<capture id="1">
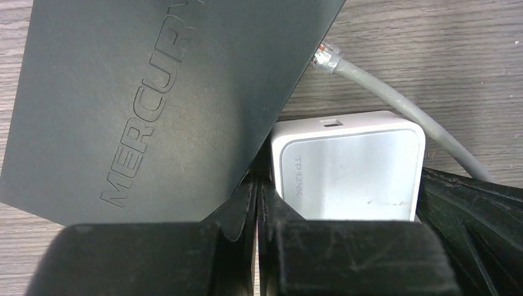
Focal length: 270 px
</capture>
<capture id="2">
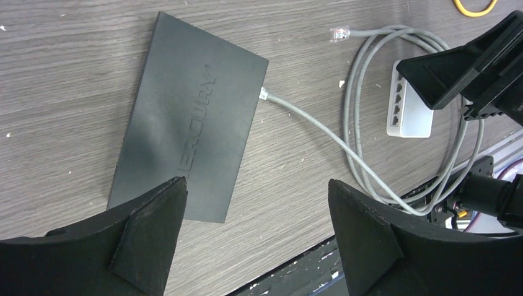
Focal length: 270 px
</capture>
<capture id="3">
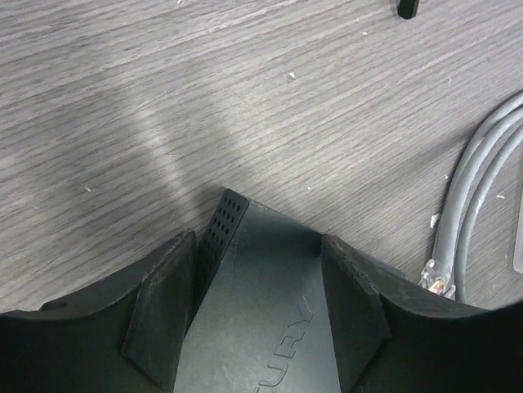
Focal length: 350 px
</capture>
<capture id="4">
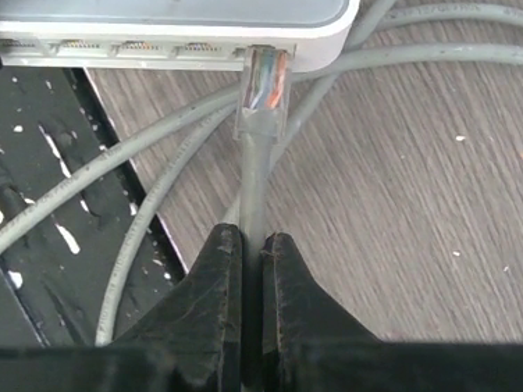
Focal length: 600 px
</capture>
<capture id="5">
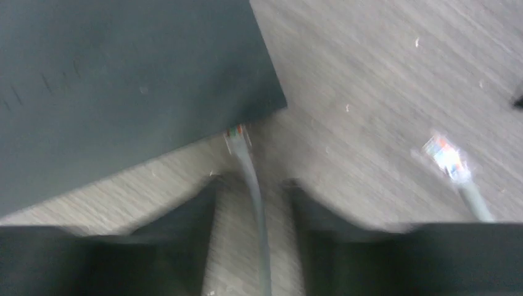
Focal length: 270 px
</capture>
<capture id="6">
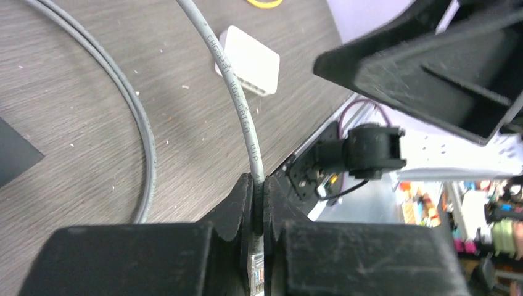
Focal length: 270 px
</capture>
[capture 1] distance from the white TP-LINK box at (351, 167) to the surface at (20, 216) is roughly 7.6 inches
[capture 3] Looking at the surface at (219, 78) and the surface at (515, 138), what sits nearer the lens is the surface at (219, 78).
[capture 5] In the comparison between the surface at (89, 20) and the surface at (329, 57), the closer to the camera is the surface at (89, 20).
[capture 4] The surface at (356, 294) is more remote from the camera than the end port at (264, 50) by 4.8 inches.
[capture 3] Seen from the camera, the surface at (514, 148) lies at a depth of 9.3 inches.
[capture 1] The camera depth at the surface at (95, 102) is 4.3 inches.
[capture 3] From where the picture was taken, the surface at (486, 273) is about 10.0 inches away.
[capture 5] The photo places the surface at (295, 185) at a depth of 5.0 inches.
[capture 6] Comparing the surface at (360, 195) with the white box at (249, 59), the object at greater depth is the surface at (360, 195).
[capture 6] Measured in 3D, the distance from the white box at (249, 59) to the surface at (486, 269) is 134.4 inches.
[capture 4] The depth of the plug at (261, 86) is 5.4 inches.
